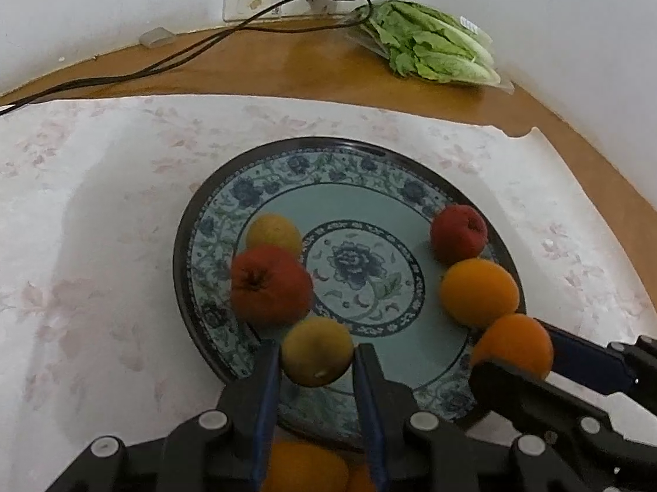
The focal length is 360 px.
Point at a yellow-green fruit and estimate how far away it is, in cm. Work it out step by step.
Pixel: (318, 351)
Edge pixels: (281, 348), (353, 356)
Apparent span = sqrt((353 - 281)^2 + (356 - 348)^2) = 72 px
Physical span: about 2.4 cm
Distance = focal length * physical span / apparent span = 360 * 2.4 / 72 = 12.0 cm
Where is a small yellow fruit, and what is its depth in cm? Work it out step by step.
Pixel: (273, 233)
Edge pixels: (247, 229), (302, 237)
Apparent span = sqrt((302 - 247)^2 + (237 - 229)^2) = 56 px
Physical span: about 2.4 cm
Distance = focal length * physical span / apparent span = 360 * 2.4 / 56 = 15.4 cm
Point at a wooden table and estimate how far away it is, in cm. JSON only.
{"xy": [550, 119], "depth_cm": 44.4}
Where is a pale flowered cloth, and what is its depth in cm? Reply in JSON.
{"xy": [7, 271], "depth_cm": 13.2}
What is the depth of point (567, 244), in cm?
23.2
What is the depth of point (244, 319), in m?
0.13
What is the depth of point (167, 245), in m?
0.16
